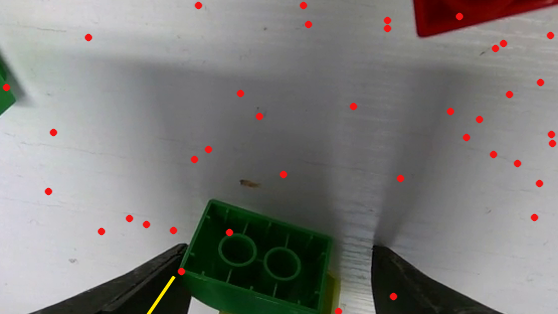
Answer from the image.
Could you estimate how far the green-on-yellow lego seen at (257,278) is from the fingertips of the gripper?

0.017 m

